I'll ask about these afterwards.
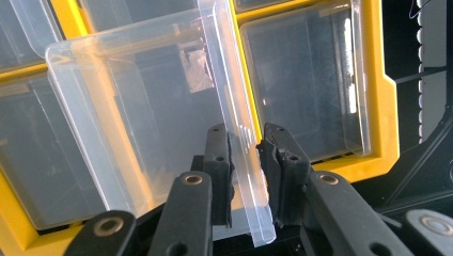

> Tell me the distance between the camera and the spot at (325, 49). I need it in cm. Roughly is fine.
About 16 centimeters
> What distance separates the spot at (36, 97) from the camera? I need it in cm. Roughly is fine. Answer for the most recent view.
About 15 centimeters
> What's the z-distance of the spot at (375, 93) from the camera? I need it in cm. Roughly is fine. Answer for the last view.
About 16 centimeters
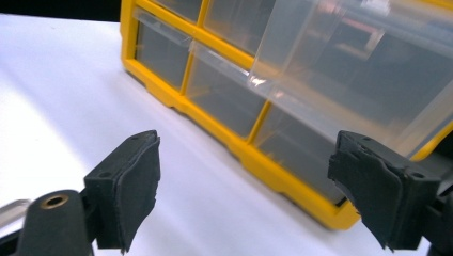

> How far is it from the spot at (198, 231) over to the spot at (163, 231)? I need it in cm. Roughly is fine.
About 3 centimeters
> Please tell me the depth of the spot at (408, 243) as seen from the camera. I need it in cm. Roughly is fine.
About 7 centimeters
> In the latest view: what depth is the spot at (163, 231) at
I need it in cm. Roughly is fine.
About 19 centimeters
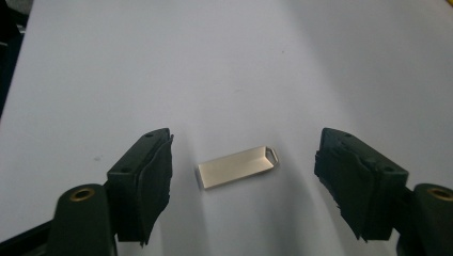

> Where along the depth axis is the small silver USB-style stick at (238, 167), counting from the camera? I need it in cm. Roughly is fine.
About 12 centimeters
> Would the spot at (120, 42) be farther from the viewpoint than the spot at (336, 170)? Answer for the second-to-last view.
Yes
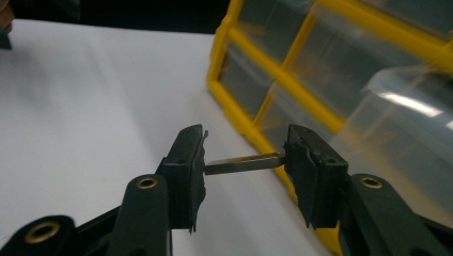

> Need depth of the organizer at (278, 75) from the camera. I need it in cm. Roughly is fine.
About 29 centimeters
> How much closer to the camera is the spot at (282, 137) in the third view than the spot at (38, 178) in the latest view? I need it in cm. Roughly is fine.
10 centimeters
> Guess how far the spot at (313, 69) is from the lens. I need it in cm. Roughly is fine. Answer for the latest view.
About 25 centimeters
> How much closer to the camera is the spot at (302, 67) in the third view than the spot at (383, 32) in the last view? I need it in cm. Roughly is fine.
4 centimeters
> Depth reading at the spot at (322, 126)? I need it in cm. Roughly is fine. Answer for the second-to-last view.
About 13 centimeters
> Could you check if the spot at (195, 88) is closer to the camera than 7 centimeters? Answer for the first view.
No
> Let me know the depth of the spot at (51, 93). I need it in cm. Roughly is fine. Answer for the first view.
About 15 centimeters
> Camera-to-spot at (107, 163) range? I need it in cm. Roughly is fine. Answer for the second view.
About 7 centimeters
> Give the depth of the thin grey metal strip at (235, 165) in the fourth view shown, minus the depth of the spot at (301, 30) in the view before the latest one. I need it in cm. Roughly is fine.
-8 centimeters
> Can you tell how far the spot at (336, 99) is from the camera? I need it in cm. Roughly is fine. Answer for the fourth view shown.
About 24 centimeters
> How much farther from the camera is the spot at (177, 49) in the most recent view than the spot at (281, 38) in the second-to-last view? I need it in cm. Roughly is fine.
34 centimeters
